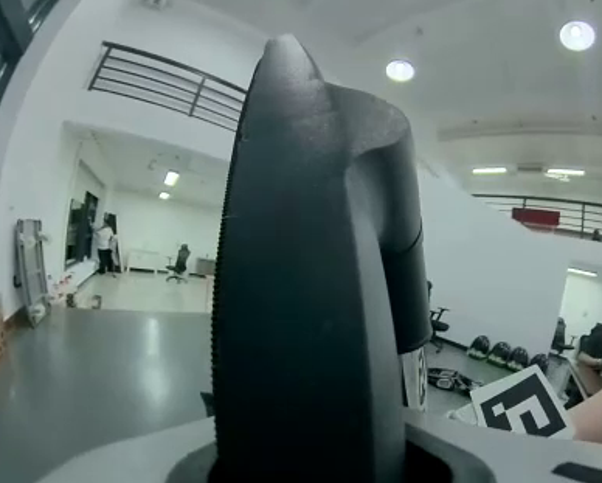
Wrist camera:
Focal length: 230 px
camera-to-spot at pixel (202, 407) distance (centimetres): 132
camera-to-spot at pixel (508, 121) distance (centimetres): 495
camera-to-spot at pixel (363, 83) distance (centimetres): 524
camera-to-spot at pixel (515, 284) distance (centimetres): 311
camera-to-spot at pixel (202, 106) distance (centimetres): 350
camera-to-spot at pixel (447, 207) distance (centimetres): 459
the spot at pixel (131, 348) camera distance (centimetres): 194
